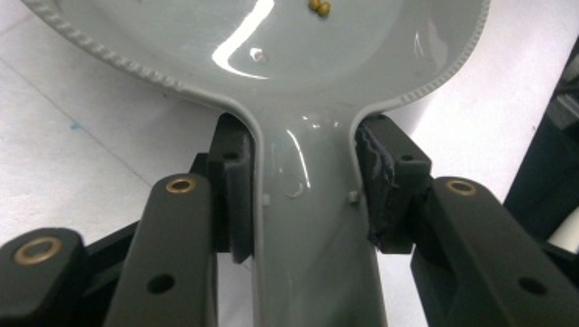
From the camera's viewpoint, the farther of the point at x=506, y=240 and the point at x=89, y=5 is the point at x=89, y=5.
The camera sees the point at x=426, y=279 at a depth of 7.8 cm.
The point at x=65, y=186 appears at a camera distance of 11.0 cm.
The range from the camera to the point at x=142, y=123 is 12.4 cm.
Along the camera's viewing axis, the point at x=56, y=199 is 10.8 cm out.
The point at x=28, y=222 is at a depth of 10.4 cm.
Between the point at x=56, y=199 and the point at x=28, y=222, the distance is 1.0 cm.
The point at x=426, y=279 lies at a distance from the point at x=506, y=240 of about 2.2 cm.
